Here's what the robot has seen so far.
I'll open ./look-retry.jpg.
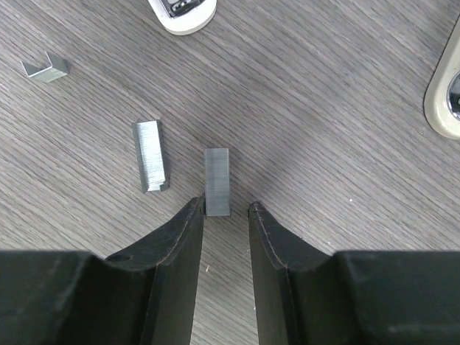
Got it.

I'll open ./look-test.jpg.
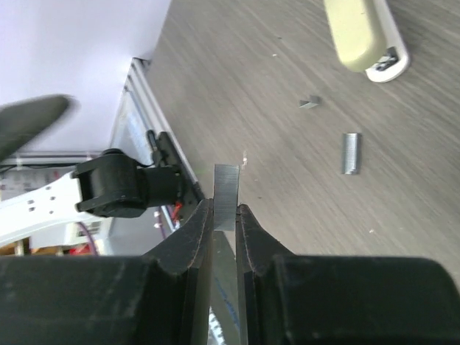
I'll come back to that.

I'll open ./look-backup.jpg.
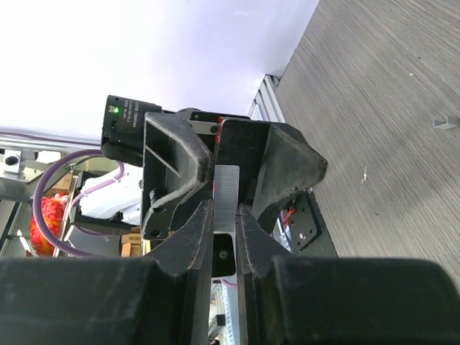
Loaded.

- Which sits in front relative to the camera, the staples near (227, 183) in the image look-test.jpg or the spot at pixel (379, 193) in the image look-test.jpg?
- When the staples near (227, 183) in the image look-test.jpg and the spot at pixel (379, 193) in the image look-test.jpg are compared by distance to the camera, the closer is the staples near (227, 183) in the image look-test.jpg.
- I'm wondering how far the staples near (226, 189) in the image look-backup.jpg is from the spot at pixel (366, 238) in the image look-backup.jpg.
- In the real scene, the spot at pixel (366, 238) in the image look-backup.jpg and the staples near (226, 189) in the image look-backup.jpg are separated by 27.3 cm, point to point.
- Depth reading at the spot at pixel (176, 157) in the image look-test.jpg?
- The range from the camera to the spot at pixel (176, 157) in the image look-test.jpg is 47.4 cm.
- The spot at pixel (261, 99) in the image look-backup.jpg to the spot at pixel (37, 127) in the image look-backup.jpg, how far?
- The distance separating the spot at pixel (261, 99) in the image look-backup.jpg and the spot at pixel (37, 127) in the image look-backup.jpg is roughly 55.8 cm.
